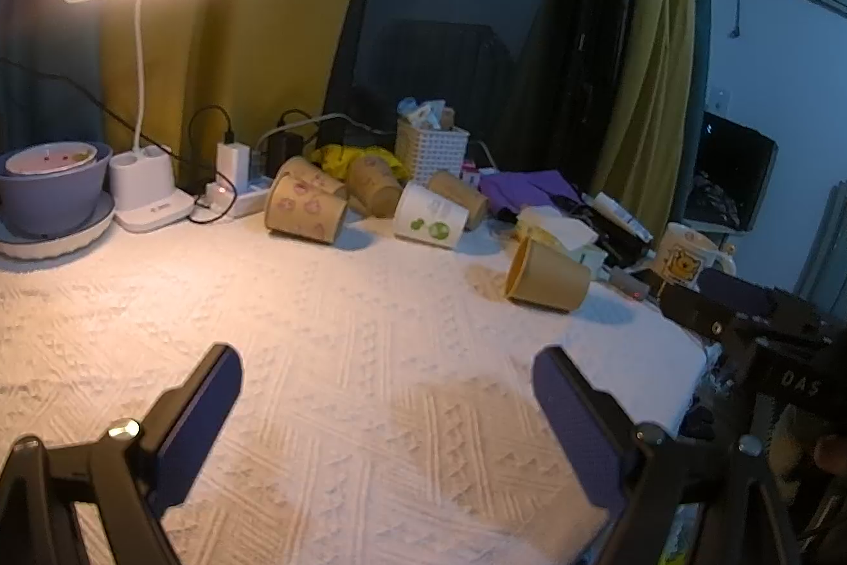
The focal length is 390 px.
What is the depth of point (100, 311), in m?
0.27
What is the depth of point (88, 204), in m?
0.35
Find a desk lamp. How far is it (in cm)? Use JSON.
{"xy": [149, 202], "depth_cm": 44.2}
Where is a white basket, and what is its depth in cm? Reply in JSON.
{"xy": [427, 152], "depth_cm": 63.1}
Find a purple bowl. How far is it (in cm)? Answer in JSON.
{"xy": [53, 216], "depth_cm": 30.8}
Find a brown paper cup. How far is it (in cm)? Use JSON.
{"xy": [545, 277], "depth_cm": 37.7}
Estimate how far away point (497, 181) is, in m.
0.68
